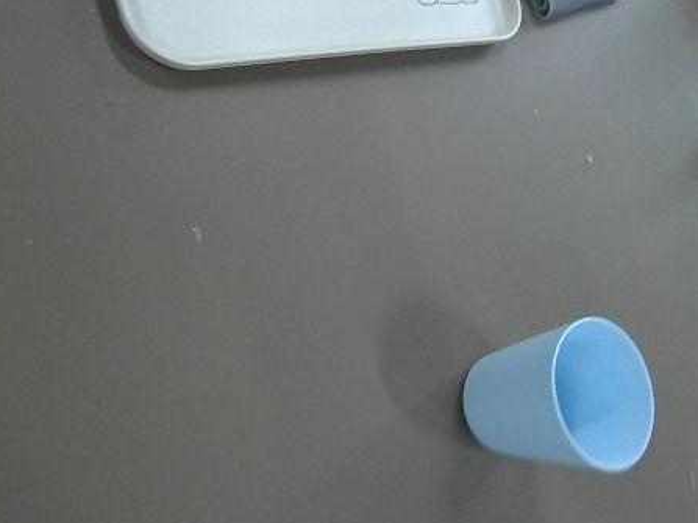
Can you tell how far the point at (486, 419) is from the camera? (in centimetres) 41.6 centimetres
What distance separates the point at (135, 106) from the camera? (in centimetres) 37.3 centimetres
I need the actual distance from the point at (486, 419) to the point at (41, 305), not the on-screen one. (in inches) 9.6 inches
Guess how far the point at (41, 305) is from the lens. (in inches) 12.9 inches
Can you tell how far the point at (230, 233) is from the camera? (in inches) 15.2 inches
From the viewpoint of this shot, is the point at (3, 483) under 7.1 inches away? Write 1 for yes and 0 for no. 0
